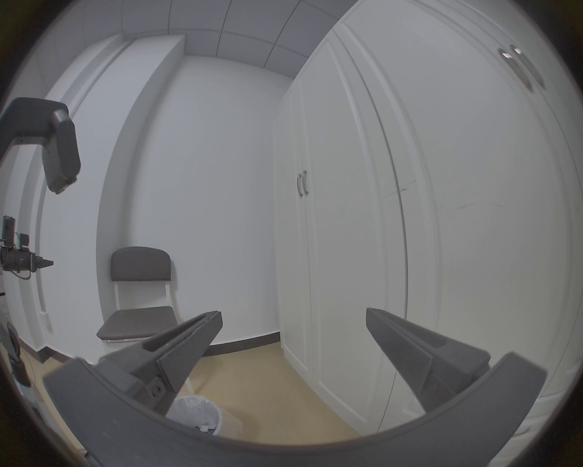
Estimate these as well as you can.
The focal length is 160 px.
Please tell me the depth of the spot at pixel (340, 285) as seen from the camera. Depth: 47.7 cm.
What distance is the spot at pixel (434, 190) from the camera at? Around 23.1 cm.
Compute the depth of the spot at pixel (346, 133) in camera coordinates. Close to 43.0 cm.
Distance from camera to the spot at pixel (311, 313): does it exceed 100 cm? nope
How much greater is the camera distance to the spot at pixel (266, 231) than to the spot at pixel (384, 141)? Roughly 87.9 cm farther from the camera.
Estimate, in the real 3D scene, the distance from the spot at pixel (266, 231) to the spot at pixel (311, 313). About 73.1 cm apart.
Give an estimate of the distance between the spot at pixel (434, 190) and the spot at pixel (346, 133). Roughly 32.3 cm.
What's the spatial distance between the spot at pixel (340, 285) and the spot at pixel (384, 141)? roughly 42.9 cm
